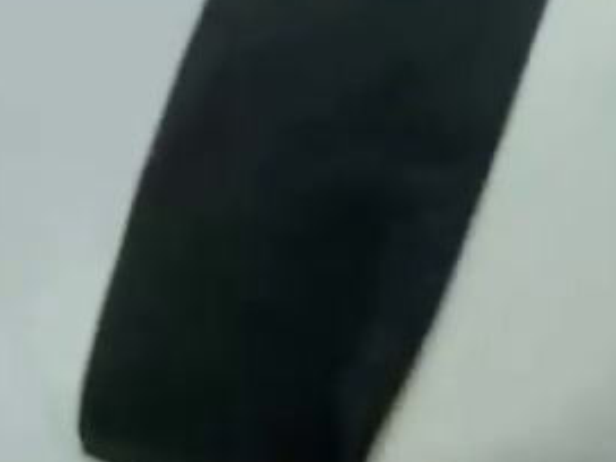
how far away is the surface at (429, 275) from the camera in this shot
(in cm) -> 12.6 cm
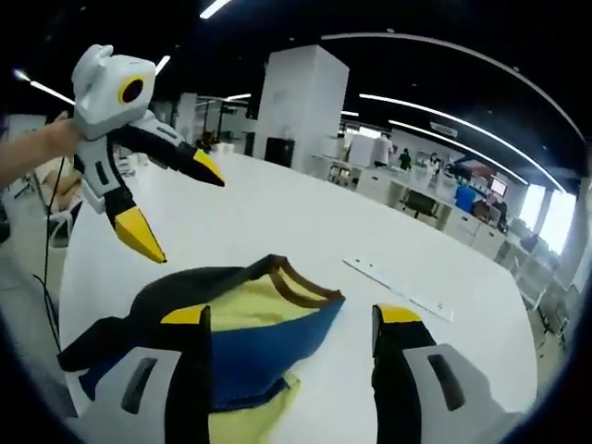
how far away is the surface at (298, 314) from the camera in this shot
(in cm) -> 26.7 cm
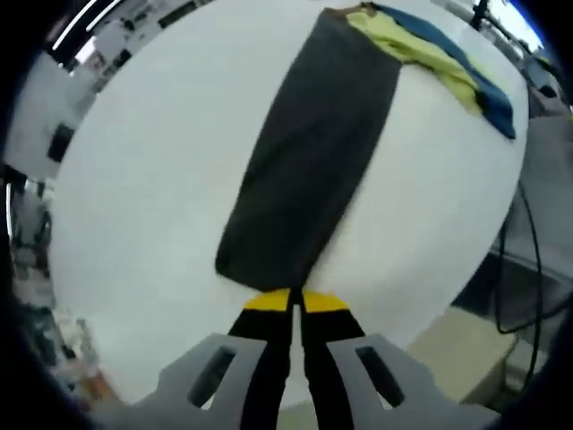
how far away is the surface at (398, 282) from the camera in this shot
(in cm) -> 13.4 cm
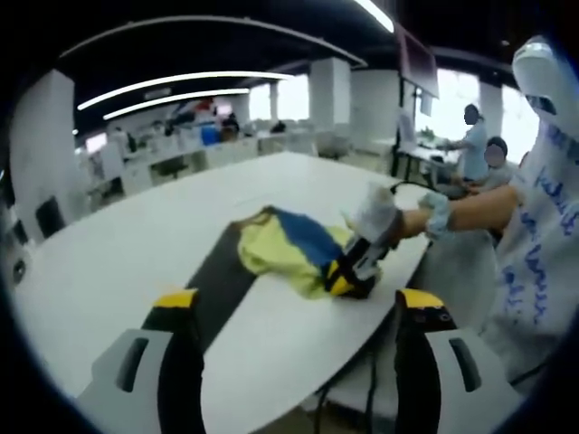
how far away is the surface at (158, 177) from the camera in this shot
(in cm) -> 249.7 cm
